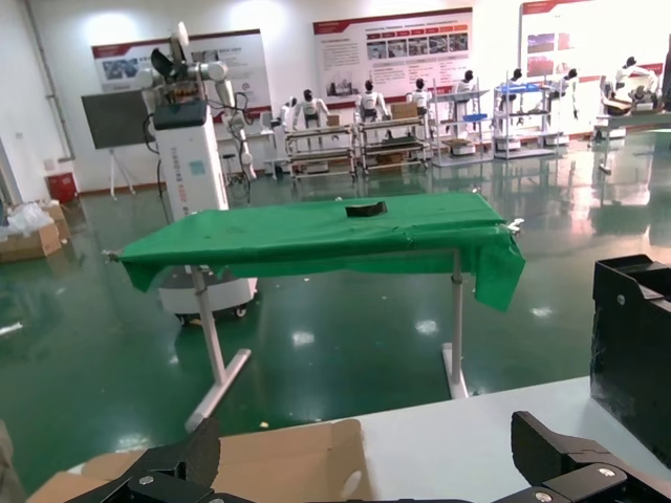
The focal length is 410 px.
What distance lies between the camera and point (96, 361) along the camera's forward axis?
6.918 ft

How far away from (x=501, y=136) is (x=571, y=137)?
1.02 m

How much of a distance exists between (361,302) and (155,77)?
5.924ft

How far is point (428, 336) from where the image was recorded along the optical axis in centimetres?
198.7

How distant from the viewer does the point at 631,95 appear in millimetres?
5051

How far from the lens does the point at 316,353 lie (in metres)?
1.96

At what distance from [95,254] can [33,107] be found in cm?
264.5

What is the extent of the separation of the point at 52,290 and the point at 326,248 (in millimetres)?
2861

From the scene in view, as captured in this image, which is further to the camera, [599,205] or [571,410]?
[599,205]

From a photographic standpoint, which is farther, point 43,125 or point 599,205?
point 43,125

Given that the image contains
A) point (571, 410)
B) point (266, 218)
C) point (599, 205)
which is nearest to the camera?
point (571, 410)

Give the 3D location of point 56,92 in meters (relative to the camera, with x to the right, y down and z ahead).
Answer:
(-3.678, -2.082, 5.395)

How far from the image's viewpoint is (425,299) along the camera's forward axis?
7.767ft

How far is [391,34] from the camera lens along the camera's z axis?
5.76m

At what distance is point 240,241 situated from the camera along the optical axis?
4.318 ft

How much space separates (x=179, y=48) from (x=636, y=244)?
3.24 metres

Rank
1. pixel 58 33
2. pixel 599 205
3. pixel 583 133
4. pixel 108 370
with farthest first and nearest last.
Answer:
pixel 583 133, pixel 58 33, pixel 599 205, pixel 108 370

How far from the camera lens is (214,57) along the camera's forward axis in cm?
556.0

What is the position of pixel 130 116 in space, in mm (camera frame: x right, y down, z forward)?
(-2747, -1799, 5529)

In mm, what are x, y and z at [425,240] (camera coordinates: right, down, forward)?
(260, -26, 1167)

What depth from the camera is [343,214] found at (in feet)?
4.93

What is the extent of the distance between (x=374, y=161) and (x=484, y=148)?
65.12 inches

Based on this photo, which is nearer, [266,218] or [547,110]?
[266,218]
